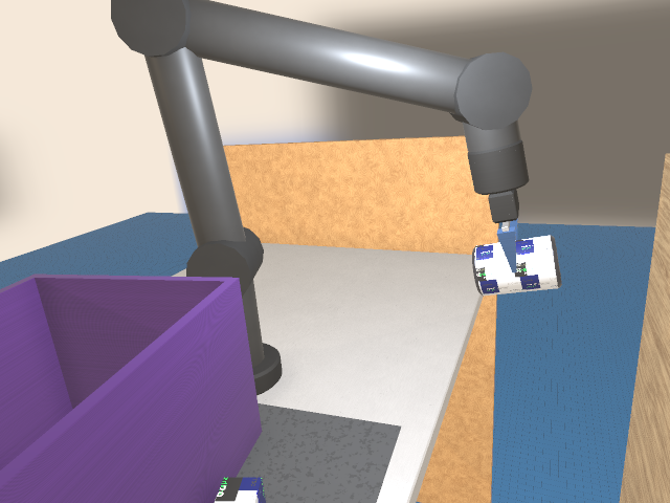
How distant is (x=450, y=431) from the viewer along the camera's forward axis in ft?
4.700

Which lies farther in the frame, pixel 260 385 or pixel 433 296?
pixel 433 296

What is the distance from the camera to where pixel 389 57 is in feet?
1.926

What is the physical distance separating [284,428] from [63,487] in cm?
35.3

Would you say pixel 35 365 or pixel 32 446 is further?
pixel 35 365

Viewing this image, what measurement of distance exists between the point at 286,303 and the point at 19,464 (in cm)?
74.9

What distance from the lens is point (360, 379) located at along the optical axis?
740mm

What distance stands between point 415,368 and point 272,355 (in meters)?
0.225

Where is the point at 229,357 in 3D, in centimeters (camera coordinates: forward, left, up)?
(55.2, 12.0, -12.2)

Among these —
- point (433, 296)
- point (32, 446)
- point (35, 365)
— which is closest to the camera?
point (32, 446)

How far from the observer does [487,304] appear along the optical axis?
4.144 ft

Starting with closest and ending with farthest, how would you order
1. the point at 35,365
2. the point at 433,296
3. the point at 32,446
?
the point at 32,446 < the point at 35,365 < the point at 433,296

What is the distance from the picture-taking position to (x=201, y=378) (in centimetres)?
49.1

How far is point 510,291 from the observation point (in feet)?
2.226

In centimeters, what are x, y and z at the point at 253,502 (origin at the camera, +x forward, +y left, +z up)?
(48.1, 8.1, -25.0)

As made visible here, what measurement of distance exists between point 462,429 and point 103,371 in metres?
1.083

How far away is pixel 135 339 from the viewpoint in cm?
62.7

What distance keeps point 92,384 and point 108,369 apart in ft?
0.136

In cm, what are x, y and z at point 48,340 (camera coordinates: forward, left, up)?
(65.7, 39.0, -12.1)

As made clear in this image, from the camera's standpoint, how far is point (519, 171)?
0.623m

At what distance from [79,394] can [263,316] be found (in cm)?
37.4

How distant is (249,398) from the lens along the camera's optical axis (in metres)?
0.604
